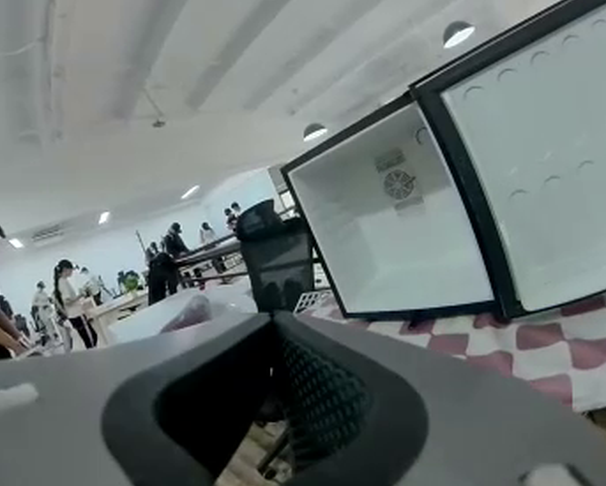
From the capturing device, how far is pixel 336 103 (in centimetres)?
552.4

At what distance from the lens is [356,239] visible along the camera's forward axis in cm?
88.4

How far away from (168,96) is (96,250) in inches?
141.45

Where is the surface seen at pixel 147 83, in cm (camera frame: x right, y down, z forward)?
(-244.8, -243.3, 327.3)

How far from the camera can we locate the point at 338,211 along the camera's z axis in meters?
0.847

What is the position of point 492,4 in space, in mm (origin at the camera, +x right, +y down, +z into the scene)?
(3673, -4103, 3163)

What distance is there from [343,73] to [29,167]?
647.4 cm

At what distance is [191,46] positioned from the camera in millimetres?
2967

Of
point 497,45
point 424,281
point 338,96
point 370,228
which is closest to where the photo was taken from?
point 497,45

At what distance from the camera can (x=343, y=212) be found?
0.865m

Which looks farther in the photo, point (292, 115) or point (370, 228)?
point (292, 115)

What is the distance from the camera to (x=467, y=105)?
379 millimetres

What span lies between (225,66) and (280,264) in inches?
159.27

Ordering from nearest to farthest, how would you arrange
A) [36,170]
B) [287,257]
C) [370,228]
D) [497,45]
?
[497,45] → [370,228] → [287,257] → [36,170]

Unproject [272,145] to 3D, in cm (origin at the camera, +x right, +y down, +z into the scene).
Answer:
(-63.1, -207.4, 541.5)

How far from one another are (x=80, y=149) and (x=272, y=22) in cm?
396.9

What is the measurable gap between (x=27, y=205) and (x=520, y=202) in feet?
18.874

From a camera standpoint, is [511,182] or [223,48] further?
[223,48]

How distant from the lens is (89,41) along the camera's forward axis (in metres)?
1.973

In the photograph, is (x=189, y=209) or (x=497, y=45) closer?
(x=497, y=45)

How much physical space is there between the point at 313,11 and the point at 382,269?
13.901 ft

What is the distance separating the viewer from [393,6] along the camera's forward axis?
331.6 centimetres

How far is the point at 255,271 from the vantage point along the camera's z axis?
5.256 ft
